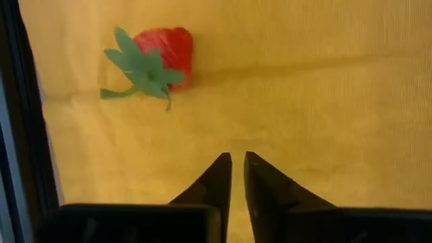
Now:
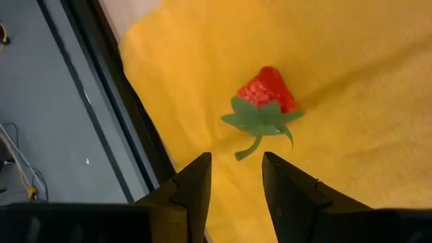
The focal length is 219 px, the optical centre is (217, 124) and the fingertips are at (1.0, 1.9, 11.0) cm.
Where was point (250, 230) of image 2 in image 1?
[109, 191]
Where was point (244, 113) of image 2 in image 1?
[130, 55]
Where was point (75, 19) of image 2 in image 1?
out of view
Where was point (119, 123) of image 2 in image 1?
out of view
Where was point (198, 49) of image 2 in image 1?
out of view
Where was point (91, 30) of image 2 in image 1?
out of view
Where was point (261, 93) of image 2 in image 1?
[159, 44]
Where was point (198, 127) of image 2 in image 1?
[88, 64]
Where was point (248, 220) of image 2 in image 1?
[112, 180]
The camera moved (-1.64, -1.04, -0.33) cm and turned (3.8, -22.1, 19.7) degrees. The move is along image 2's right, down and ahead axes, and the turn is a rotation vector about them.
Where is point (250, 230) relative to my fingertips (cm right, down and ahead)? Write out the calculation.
Match in image 1: (109, 191)
Lens distortion: small
Corrected for the turn = (109, 191) rotated by (-3.8, 22.1, -19.7) degrees = (227, 218)
Shift in x = 227 − 250 = -23 px
Pixels from centre = 227 − 217 = 10 px
Depth = (focal length × move right − pixels from centre × move ahead) ÷ shift = (219 × (-1.64) − 10 × (-0.33)) ÷ (-23) = (-359.16 − (-3.3)) ÷ (-23) = -355.86 ÷ (-23) = 15.5 cm
Right of the camera = (x − centre x) × depth ÷ focal length = (250 − 217) × 15.5 ÷ 219 = 2.3 cm
Down from the camera = (y − centre y) × depth ÷ focal length = (230 − 124) × 15.5 ÷ 219 = 7.5 cm
From the fingertips = (right, down, depth) − fingertips = (2.3, 7.5, 15.5) − (1.0, 1.9, 11.0) = (1.3, 5.6, 4.5) cm
Between the fingers? no
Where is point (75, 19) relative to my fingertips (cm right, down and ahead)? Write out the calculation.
Match in image 1: out of view, so can't triangulate
Depth ≈ 18.5 cm
Right of the camera ≈ -12.2 cm
Down from the camera ≈ -8.9 cm
From the fingertips = (right, down, depth) − fingertips = (-12.2, -8.9, 18.5) − (1.0, 1.9, 11.0) = (-13.2, -10.8, 7.5) cm
Between the fingers? no
